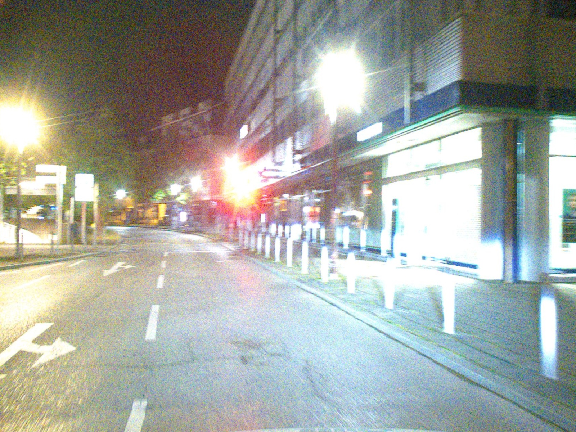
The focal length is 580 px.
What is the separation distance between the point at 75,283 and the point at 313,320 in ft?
24.6

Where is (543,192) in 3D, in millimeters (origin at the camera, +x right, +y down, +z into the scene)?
(5676, -496, 12654)

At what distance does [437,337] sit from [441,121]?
6777 millimetres

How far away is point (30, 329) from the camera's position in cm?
829

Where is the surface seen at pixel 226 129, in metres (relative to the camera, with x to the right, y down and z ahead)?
(-6.42, -8.64, 61.55)

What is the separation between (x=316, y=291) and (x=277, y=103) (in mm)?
20794

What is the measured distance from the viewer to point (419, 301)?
9.77 meters

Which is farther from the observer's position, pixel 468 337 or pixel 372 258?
pixel 372 258

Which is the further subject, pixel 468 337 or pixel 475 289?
pixel 475 289

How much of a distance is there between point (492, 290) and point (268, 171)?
20.3m

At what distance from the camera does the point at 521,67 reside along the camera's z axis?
11.8m

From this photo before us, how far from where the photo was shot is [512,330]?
7.24 meters

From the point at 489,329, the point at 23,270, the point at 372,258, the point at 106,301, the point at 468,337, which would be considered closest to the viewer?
the point at 468,337

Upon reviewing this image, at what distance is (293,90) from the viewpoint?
25.9 meters

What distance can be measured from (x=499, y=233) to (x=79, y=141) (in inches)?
1280

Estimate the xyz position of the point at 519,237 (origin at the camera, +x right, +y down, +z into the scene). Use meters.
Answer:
(5.01, 0.44, 12.37)

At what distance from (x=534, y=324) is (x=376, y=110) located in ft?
33.0

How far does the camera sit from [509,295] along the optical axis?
10499mm

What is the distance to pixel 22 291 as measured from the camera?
41.7 feet

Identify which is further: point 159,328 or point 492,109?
point 492,109

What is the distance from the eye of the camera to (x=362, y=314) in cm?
877

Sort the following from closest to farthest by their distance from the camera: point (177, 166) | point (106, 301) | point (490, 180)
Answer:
point (106, 301) < point (490, 180) < point (177, 166)

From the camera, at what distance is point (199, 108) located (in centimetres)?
7751
